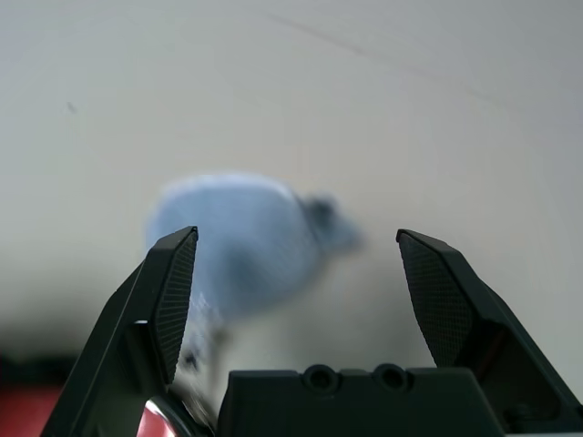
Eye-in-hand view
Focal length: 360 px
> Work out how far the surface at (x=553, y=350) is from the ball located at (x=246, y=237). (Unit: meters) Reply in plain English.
Between the surface at (x=553, y=350) and the ball located at (x=246, y=237), the distance is 0.190m.
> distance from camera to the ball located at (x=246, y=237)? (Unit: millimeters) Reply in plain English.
Relative to the camera, the ball located at (x=246, y=237) sits at a depth of 235mm.
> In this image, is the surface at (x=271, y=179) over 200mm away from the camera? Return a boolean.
True
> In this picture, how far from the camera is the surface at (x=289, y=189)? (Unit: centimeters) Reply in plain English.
From where the picture was taken, the surface at (x=289, y=189) is about 24.5cm away.
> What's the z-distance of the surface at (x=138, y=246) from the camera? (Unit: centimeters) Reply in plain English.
The camera is separated from the surface at (x=138, y=246) by 22.9cm.
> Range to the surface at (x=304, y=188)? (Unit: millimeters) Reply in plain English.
Relative to the camera, the surface at (x=304, y=188) sits at a depth of 245mm.
